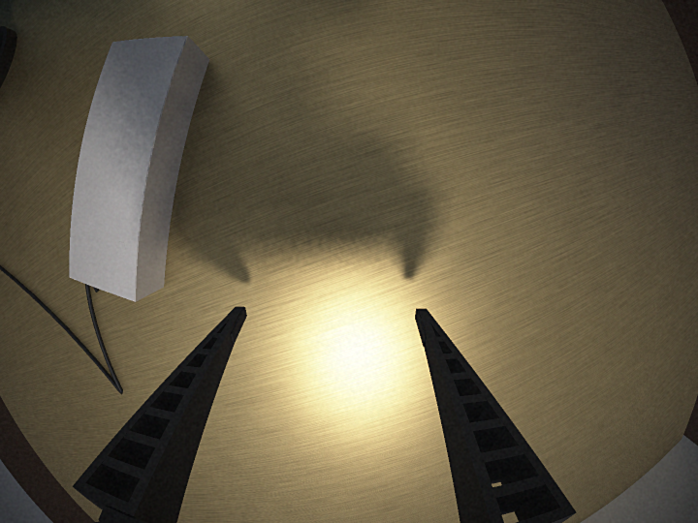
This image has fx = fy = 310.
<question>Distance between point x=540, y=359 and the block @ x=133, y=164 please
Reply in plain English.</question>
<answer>It's about 0.291 metres.</answer>
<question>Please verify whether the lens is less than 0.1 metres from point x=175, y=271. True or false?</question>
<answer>false</answer>
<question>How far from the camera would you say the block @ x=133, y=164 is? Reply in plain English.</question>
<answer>Estimated at 0.128 metres.</answer>
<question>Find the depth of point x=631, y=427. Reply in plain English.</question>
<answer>Its depth is about 0.225 metres.</answer>
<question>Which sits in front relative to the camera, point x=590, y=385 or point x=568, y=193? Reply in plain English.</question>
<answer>Point x=568, y=193, it seems.</answer>
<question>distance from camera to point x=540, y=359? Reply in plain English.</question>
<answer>Estimated at 0.194 metres.</answer>
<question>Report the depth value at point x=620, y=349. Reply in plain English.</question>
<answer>The camera is 0.199 metres from point x=620, y=349.</answer>
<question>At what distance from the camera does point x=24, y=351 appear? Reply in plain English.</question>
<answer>Around 0.179 metres.</answer>
